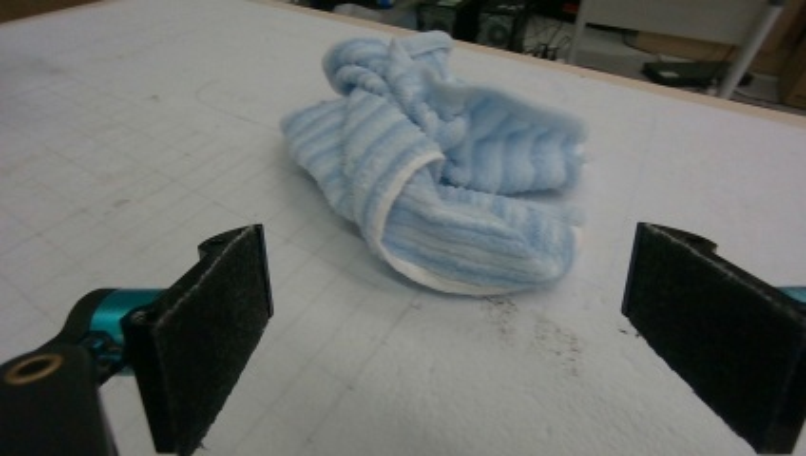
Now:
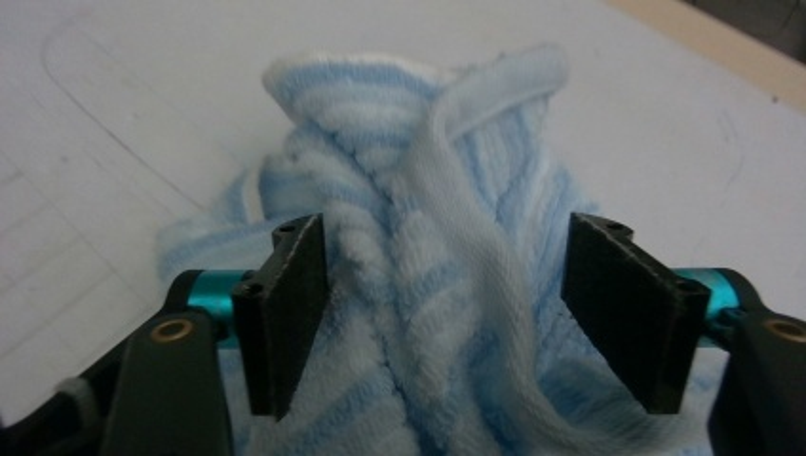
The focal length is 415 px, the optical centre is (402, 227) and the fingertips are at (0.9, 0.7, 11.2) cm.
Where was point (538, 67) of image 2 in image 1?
[436, 36]
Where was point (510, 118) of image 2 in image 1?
[429, 56]
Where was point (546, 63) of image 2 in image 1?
[440, 35]
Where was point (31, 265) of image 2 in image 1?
[211, 157]
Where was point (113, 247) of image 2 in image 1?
[248, 149]
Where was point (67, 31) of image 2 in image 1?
[206, 88]
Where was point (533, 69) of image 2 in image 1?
[434, 36]
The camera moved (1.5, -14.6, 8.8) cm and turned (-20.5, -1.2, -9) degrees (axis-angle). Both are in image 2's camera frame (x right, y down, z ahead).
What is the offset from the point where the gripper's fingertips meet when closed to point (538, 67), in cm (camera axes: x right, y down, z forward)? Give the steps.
Same point in image 1: (436, 36)
Lens distortion: small
Without the rotation = (436, 36) rotated by (20.5, 1.2, 9) degrees = (508, -179)
Shift in y = -179 − 67 = -246 px
Pixels from centre = -179 − 227 = -406 px
Depth = (focal length × move down − pixels from centre × move ahead) ÷ shift = (415 × (-14.6) − (-406) × 8.8) ÷ (-246) = (-6059 − (-3572.8)) ÷ (-246) = -2486.2 ÷ (-246) = 10.1 cm
Right of the camera = (x − centre x) × depth ÷ focal length = (538 − 402) × 10.1 ÷ 415 = 3.3 cm
Down from the camera = (y − centre y) × depth ÷ focal length = (67 − 227) × 10.1 ÷ 415 = -3.9 cm
From the fingertips = (right, down, depth) − fingertips = (3.3, -3.9, 10.1) − (0.9, 0.7, 11.2) = (2.4, -4.6, -1.1) cm
Between the fingers? no
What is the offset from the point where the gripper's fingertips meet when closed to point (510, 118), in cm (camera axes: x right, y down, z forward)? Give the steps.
Same point in image 1: (429, 56)
Lens distortion: small
Without the rotation = (429, 56) rotated by (20.5, 1.2, 9) degrees = (493, -149)
Shift in y = -149 − 118 = -267 px
Pixels from centre = -149 − 227 = -376 px
Depth = (focal length × move down − pixels from centre × move ahead) ÷ shift = (415 × (-14.6) − (-376) × 8.8) ÷ (-267) = (-6059 − (-3308.8)) ÷ (-267) = -2750.2 ÷ (-267) = 10.3 cm
Right of the camera = (x − centre x) × depth ÷ focal length = (510 − 402) × 10.3 ÷ 415 = 2.7 cm
Down from the camera = (y − centre y) × depth ÷ focal length = (118 − 227) × 10.3 ÷ 415 = -2.7 cm
From the fingertips = (right, down, depth) − fingertips = (2.7, -2.7, 10.3) − (0.9, 0.7, 11.2) = (1.8, -3.4, -0.9) cm
Between the fingers? no
